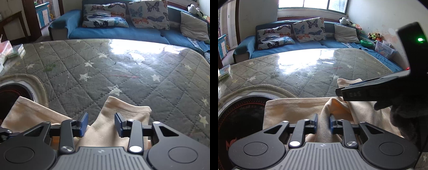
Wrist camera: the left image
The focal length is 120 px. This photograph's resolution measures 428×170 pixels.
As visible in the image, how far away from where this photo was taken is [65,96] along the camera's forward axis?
8.30 inches

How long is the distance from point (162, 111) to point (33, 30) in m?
2.642

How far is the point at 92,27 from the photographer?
1.306 metres

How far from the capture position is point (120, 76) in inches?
9.75

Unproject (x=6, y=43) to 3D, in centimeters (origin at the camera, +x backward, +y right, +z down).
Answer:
(-32.5, -39.2, -17.0)

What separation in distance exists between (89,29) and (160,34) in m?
0.884

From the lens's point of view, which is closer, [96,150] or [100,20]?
[96,150]

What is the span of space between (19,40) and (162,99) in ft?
9.401

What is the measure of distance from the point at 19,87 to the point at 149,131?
289mm

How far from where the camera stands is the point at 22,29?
1.763 metres

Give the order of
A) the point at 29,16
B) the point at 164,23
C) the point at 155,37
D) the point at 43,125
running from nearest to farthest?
the point at 43,125
the point at 155,37
the point at 164,23
the point at 29,16

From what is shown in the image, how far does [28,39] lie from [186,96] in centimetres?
275.1

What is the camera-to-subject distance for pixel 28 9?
156.8cm

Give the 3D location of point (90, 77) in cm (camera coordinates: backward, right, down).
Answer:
(-24.7, -3.2, -1.6)

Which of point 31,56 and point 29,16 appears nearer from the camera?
point 31,56

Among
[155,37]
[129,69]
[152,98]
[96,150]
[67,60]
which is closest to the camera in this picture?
[96,150]

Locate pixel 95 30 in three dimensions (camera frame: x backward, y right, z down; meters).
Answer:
(-1.231, -0.103, -0.615)

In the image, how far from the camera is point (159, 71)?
260mm

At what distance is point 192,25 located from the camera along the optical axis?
1.280m

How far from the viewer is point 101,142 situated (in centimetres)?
13.6

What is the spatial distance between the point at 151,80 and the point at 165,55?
13.4 centimetres

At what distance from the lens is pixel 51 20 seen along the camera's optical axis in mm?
2994

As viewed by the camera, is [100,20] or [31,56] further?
[100,20]
